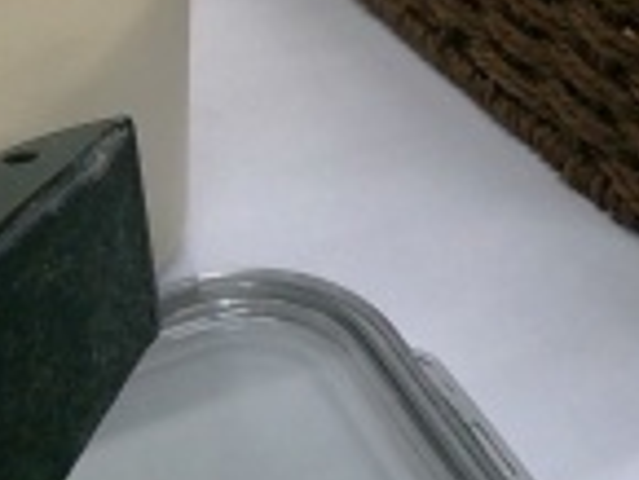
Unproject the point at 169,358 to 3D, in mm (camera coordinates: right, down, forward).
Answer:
(-26, 21, 185)

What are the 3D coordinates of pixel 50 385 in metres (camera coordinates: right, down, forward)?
(-0.020, 0.011, 0.083)

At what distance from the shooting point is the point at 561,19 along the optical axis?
213 millimetres

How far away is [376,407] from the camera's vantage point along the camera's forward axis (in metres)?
0.175

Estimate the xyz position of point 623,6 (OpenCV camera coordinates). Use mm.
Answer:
(64, -49, 192)

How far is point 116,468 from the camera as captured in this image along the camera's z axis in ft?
0.554

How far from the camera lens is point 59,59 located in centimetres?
15.4

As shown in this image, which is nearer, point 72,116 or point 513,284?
point 72,116

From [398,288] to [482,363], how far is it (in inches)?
1.02

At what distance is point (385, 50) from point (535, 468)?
14.3 cm

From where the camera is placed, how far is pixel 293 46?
27.6 cm

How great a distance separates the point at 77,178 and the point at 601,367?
0.421ft

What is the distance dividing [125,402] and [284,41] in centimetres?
13.2

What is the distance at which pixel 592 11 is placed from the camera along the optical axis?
20.3 cm

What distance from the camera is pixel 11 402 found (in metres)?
0.078

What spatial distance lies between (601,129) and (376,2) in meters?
0.098

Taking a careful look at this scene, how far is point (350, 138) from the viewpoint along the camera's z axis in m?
0.242

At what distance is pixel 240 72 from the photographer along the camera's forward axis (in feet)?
0.868

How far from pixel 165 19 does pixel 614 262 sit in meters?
0.108
